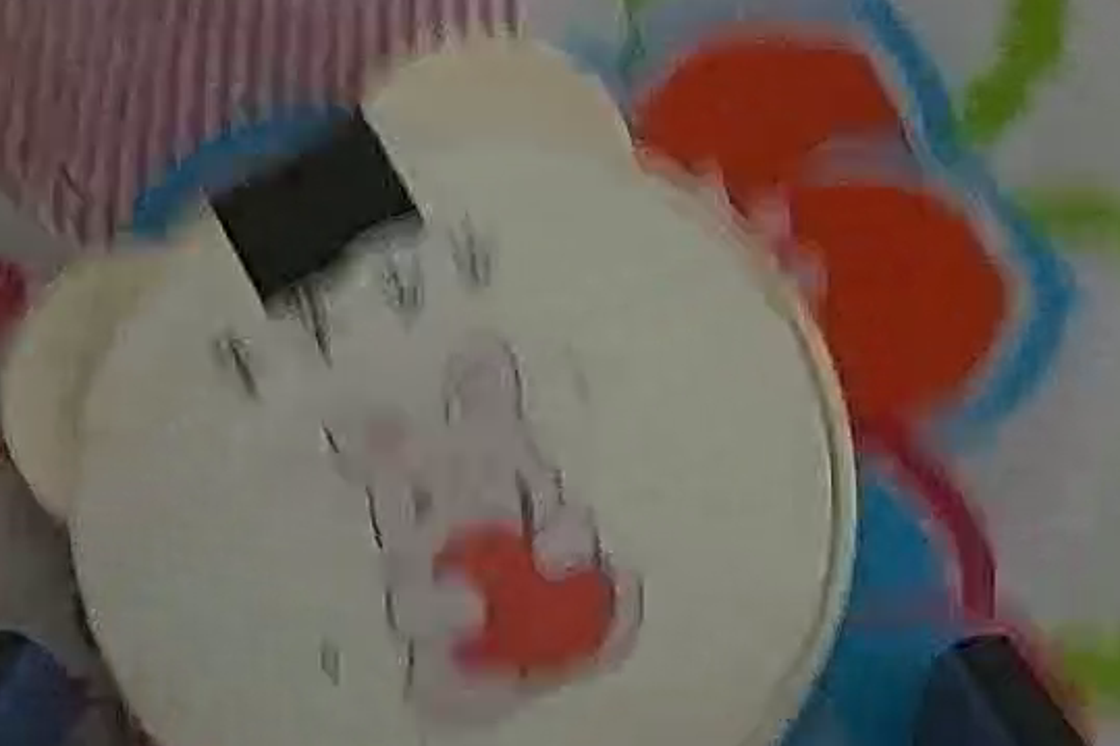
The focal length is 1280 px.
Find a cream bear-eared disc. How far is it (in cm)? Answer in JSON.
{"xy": [437, 514], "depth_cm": 11.4}
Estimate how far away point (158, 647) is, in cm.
11.0
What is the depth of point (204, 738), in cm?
10.8
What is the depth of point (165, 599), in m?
0.111
